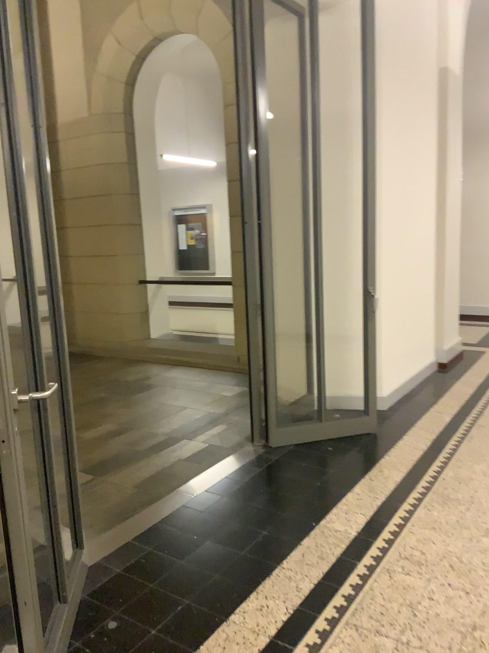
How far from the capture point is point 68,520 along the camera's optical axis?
2182mm

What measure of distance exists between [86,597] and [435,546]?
5.19 ft

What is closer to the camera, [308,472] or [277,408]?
[308,472]

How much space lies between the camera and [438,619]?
2.06 m

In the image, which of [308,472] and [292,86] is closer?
[308,472]

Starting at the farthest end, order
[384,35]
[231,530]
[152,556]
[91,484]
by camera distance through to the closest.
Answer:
[384,35] > [91,484] > [231,530] > [152,556]

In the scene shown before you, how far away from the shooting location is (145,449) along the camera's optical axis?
384cm

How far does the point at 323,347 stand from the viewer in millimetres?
4516

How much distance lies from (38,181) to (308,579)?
192 cm

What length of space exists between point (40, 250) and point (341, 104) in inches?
121

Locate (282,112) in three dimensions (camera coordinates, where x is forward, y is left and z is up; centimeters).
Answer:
(431, -31, 164)

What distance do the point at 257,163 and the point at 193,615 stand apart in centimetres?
253

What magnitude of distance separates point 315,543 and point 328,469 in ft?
2.73

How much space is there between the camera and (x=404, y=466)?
3381mm

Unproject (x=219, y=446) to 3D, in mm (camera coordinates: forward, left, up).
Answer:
(3840, 173, -899)

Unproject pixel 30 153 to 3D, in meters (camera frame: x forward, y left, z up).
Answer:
(1.81, 0.71, 0.55)

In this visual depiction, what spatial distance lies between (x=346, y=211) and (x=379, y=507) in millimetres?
2320

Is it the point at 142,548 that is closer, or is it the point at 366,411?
the point at 142,548

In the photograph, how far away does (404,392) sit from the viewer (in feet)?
15.3

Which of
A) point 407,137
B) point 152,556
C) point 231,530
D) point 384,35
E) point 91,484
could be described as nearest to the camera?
point 152,556

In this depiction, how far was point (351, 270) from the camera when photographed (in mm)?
4359

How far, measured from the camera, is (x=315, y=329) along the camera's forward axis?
446 cm

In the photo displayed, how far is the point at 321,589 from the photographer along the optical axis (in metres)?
2.26
